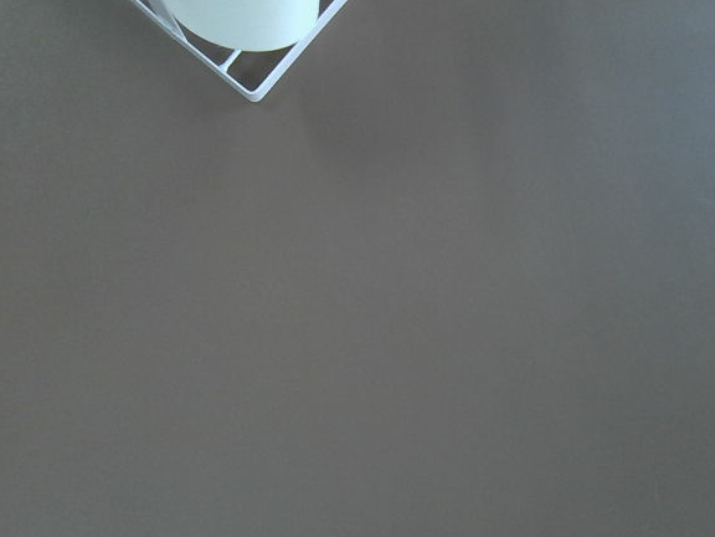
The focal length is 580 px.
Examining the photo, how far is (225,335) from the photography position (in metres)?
0.35

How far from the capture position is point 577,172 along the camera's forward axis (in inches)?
14.18

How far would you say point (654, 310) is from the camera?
0.35m

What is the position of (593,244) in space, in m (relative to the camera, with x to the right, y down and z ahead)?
(0.147, -0.015, 0.357)

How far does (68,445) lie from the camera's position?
0.35 meters

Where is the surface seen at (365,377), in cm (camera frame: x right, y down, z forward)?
(0.5, 6.6, 35.1)

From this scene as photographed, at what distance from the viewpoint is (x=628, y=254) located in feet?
1.17

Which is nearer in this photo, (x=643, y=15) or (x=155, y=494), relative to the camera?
(x=155, y=494)

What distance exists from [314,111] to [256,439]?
0.669 ft

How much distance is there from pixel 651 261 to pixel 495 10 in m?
0.19

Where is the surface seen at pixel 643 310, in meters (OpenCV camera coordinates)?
(0.177, 0.026, 0.354)

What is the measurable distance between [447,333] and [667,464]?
0.512ft

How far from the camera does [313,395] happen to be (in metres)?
0.35

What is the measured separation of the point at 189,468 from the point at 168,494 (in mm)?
19

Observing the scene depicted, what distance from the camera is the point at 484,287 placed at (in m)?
0.35

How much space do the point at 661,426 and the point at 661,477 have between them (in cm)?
3.1

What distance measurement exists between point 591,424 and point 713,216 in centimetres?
15.2

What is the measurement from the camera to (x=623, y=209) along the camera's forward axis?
35.9 centimetres

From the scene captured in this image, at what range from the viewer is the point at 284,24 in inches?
10.58
